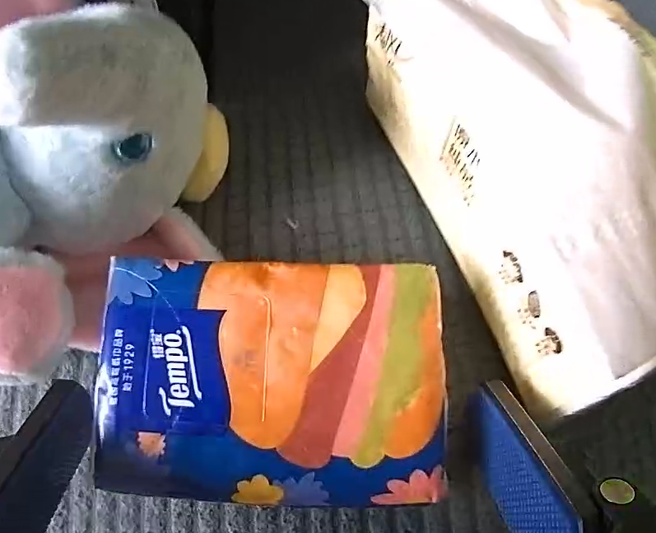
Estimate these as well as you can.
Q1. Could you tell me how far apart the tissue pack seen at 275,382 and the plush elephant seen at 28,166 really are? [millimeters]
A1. Roughly 75 mm

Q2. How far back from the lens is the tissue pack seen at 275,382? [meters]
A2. Roughly 0.097 m

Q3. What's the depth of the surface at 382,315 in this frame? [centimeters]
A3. Roughly 10.4 cm

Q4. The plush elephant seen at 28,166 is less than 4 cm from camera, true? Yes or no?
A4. No

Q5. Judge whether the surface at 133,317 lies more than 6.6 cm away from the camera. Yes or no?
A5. Yes

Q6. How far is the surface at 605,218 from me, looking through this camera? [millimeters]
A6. Roughly 75 mm

